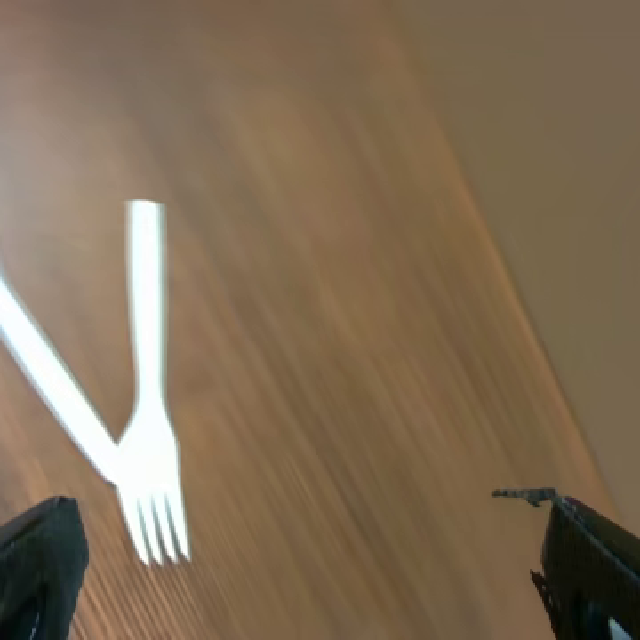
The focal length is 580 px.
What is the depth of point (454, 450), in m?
0.376
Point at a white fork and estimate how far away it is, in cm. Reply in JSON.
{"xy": [148, 482], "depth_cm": 25.3}
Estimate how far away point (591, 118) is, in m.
0.383
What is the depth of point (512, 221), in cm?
45.1
